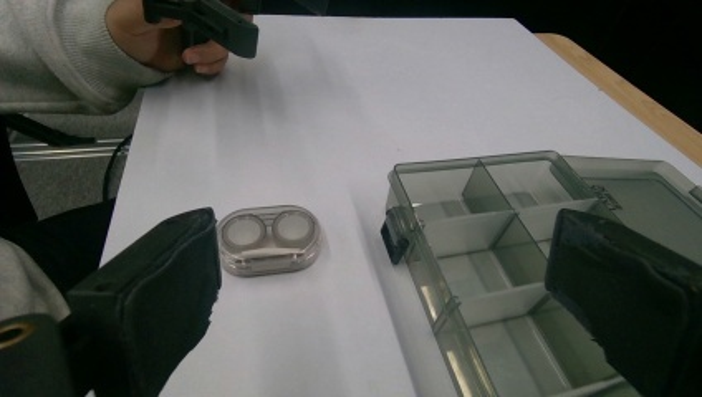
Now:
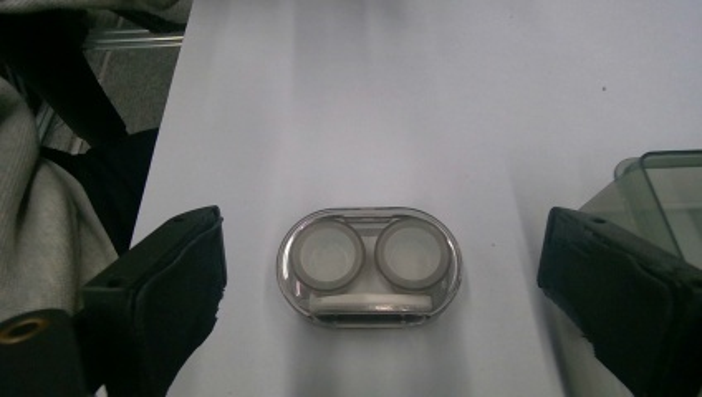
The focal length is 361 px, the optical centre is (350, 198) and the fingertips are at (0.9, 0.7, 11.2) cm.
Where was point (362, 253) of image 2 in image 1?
[264, 229]
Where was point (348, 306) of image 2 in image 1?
[258, 254]
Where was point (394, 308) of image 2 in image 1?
[285, 254]
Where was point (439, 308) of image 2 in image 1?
[310, 252]
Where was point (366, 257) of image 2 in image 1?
[267, 231]
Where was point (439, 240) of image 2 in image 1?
[308, 220]
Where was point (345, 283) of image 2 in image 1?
[255, 245]
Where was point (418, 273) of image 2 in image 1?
[297, 236]
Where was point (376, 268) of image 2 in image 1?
[273, 237]
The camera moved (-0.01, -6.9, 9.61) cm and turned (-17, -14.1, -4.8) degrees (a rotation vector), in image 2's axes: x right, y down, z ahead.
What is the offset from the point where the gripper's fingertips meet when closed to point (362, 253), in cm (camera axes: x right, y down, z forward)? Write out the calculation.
Same point in image 1: (264, 229)
Lens distortion: small
Corrected for the turn = (264, 229) rotated by (17, 14.1, 4.8) degrees = (356, 117)
Shift in y = 117 - 253 = -136 px
Pixels from centre = 117 - 198 = -81 px
Depth = (focal length * move down - pixels from centre * move ahead) / shift = (361 * (-6.9) - (-81) * 9.61) / (-136) = (-2490.9 - (-778.41)) / (-136) = -1712.49 / (-136) = 12.6 cm
Right of the camera = (x - centre x) * depth / focal length = (362 - 350) * 12.6 / 361 = 0.4 cm
Down from the camera = (y - centre y) * depth / focal length = (253 - 198) * 12.6 / 361 = 1.9 cm
From the fingertips = (right, down, depth) - fingertips = (0.4, 1.9, 12.6) - (0.9, 0.7, 11.2) = (-0.5, 1.2, 1.4) cm
Between the fingers? maybe
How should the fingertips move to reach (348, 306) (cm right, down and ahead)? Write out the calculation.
Same point in image 1: (258, 254)
Lens distortion: small
Corrected for the turn = (258, 254) rotated by (17, 14.1, 4.8) degrees = (350, 142)
Shift in y = 142 - 306 = -164 px
Pixels from centre = 142 - 198 = -56 px
Depth = (focal length * move down - pixels from centre * move ahead) / shift = (361 * (-6.9) - (-56) * 9.61) / (-164) = (-2490.9 - (-538.16)) / (-164) = -1952.74 / (-164) = 11.9 cm
Right of the camera = (x - centre x) * depth / focal length = (348 - 350) * 11.9 / 361 = -0.1 cm
Down from the camera = (y - centre y) * depth / focal length = (306 - 198) * 11.9 / 361 = 3.6 cm
From the fingertips = (right, down, depth) - fingertips = (-0.1, 3.6, 11.9) - (0.9, 0.7, 11.2) = (-1.0, 2.9, 0.7) cm
Between the fingers? no
